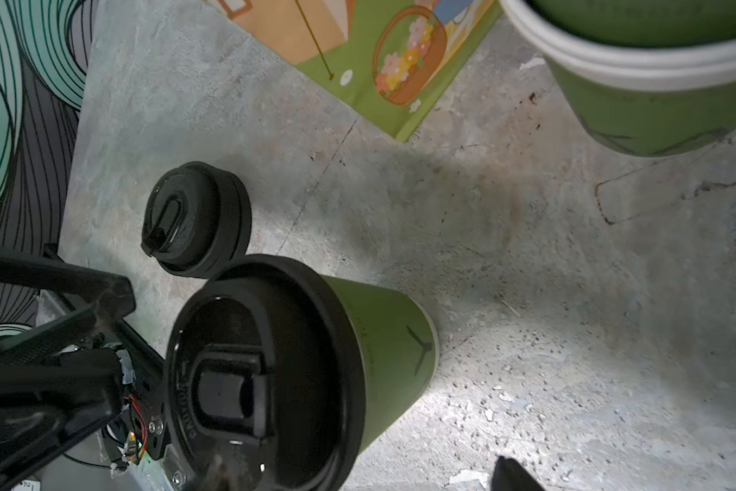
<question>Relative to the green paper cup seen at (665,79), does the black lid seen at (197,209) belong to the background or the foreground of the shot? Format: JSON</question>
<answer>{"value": "the background"}</answer>
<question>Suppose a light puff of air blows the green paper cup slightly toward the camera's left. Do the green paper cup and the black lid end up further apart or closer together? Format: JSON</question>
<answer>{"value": "closer together"}</answer>
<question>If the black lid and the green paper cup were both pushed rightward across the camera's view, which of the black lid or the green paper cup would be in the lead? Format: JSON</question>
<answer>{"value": "the green paper cup"}</answer>
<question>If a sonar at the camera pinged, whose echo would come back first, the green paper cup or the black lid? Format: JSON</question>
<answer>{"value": "the green paper cup"}</answer>
